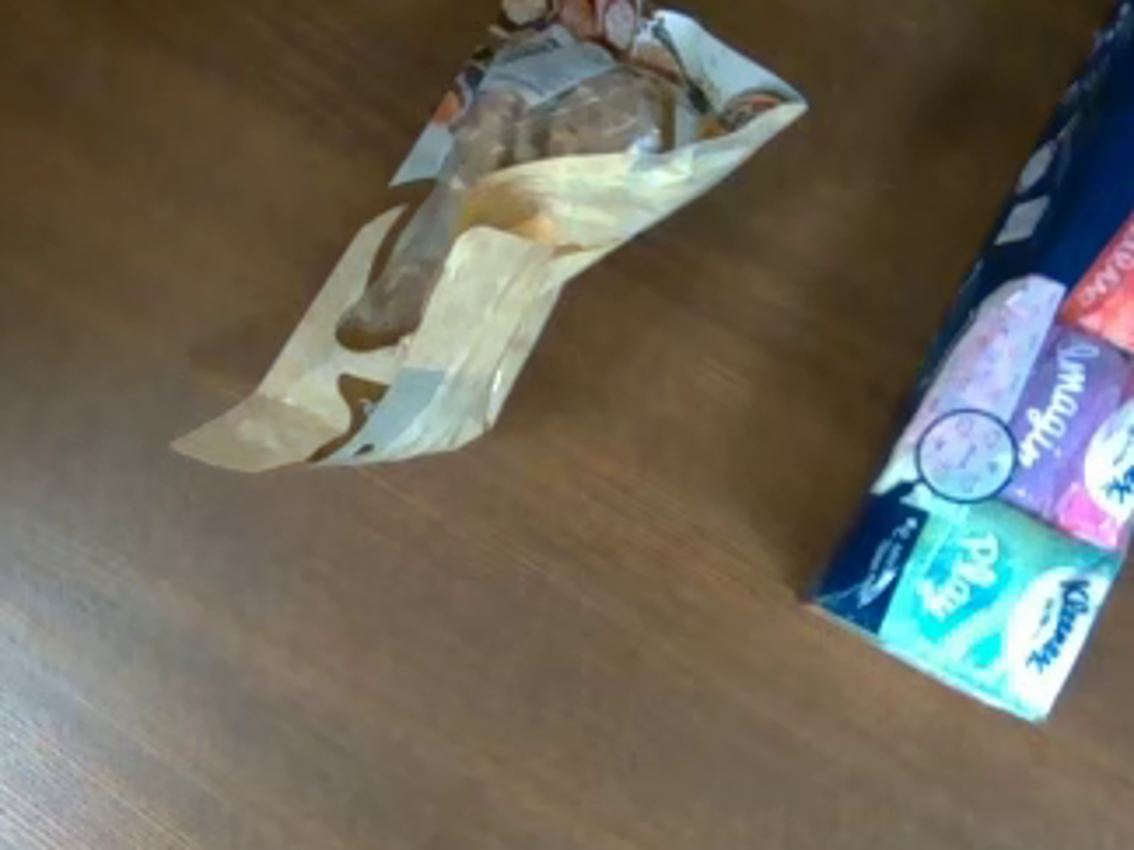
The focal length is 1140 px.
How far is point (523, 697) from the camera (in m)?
0.401
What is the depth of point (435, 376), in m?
0.331
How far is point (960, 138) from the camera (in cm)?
38.3
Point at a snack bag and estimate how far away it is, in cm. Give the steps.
Pixel: (603, 106)
Opposite edges: (362, 460), (673, 12)
Span in pixels = sqrt((673 - 362)^2 + (460 - 12)^2) = 545 px
Actual span: about 16.6 cm
Distance = focal length * actual span / span in pixels = 1140 * 16.6 / 545 = 34.7 cm
